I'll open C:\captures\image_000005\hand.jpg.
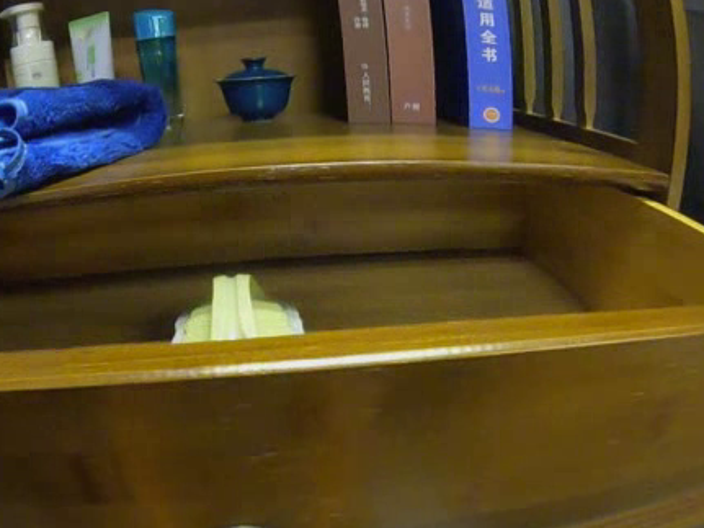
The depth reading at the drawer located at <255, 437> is 11.7 centimetres.
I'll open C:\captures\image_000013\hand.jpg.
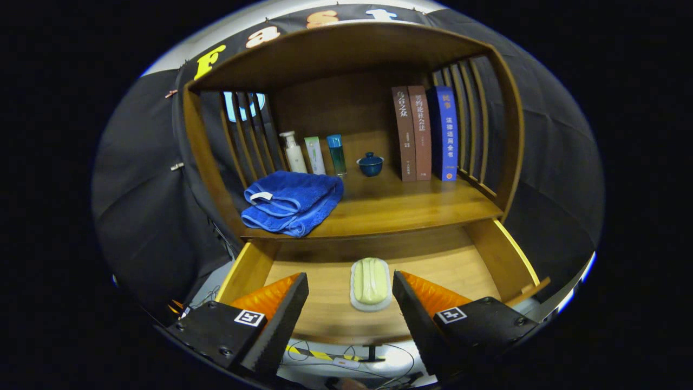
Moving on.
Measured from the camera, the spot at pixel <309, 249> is 41.4 centimetres away.
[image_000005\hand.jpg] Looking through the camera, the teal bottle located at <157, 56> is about 44.4 centimetres away.
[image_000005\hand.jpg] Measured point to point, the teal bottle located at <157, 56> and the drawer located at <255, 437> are 45.2 centimetres apart.
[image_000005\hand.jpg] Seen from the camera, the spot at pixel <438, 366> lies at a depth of 12.0 centimetres.
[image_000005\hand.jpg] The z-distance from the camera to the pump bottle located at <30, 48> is 40.6 centimetres.
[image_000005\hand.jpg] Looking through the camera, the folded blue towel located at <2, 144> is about 23.0 centimetres away.
